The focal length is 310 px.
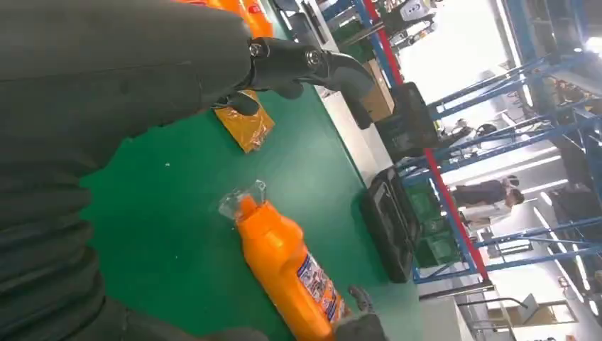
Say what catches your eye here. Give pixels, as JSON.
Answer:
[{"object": "bottle", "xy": [287, 273]}]

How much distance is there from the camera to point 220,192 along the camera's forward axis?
0.40 metres

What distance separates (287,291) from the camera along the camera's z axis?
36.8 centimetres

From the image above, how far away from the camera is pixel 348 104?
3.222 ft

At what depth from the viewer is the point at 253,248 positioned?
361 mm

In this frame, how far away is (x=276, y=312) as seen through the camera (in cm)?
40.9
